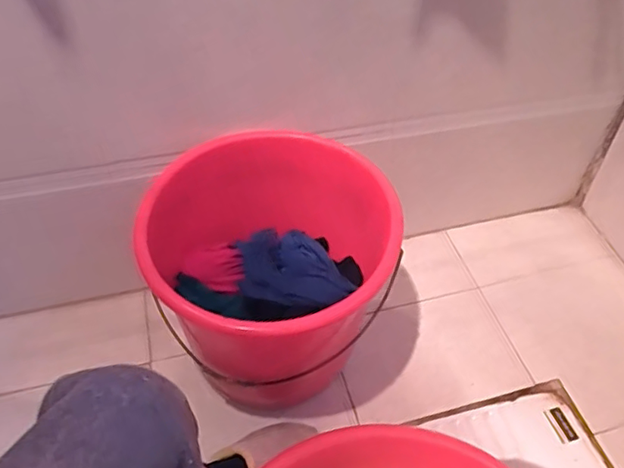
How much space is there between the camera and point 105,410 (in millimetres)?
374

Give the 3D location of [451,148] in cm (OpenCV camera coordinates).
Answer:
(25.2, -15.4, 100.3)

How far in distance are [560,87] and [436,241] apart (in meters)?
0.365

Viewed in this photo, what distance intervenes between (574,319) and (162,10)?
2.807 feet

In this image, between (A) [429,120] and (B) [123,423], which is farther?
(A) [429,120]

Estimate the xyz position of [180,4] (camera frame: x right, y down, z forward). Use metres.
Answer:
(-0.171, -0.298, 0.723)

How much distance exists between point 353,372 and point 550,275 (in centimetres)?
45.0

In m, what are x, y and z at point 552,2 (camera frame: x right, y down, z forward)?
(0.362, -0.348, 0.836)

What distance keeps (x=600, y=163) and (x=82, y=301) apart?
1.058 meters

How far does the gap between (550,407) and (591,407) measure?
0.065m

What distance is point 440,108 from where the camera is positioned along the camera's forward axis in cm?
93.0

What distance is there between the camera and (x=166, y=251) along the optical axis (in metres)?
0.870

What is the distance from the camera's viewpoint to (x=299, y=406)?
0.890 metres

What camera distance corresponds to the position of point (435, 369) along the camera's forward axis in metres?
0.946

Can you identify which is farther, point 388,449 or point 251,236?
point 251,236

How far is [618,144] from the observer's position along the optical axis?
3.593 feet

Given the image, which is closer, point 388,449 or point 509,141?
point 388,449

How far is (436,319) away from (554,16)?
1.770 ft

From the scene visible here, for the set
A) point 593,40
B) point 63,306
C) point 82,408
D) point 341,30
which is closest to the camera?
point 82,408

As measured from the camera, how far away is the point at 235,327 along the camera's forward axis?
627mm

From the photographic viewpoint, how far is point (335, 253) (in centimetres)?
94.9

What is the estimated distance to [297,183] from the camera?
89.1cm

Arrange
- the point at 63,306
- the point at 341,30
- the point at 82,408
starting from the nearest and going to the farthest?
the point at 82,408 → the point at 341,30 → the point at 63,306
